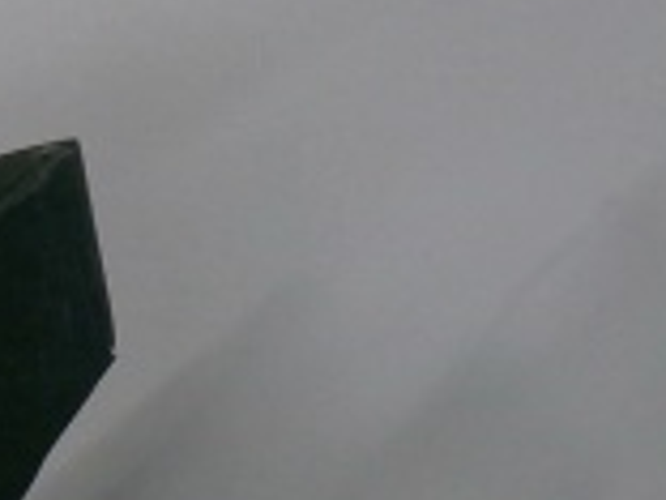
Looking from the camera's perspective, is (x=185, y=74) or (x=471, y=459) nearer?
(x=471, y=459)

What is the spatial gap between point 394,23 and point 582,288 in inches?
2.22

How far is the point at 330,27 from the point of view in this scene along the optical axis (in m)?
0.16

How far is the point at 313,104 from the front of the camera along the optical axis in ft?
0.49

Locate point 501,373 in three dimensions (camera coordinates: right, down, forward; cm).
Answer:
(2.4, 1.7, 12.9)

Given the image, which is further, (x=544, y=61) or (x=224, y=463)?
(x=544, y=61)

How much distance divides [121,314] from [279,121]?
0.04 m

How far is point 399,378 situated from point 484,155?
1.58 inches

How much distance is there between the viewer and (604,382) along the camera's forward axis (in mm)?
129

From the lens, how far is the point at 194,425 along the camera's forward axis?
0.407 feet

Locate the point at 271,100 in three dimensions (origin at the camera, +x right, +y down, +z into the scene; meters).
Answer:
(-0.009, -0.024, 0.148)

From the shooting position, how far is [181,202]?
139mm

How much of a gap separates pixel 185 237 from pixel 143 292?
0.40 inches

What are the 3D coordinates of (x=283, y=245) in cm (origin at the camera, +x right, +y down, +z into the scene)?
(-0.7, -0.1, 13.7)

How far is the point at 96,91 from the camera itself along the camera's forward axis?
0.483ft

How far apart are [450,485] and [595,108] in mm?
69

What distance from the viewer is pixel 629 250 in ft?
0.46

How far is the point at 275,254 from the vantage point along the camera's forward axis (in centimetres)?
13.6

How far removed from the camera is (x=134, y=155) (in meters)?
0.14

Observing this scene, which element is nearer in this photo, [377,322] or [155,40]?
[377,322]
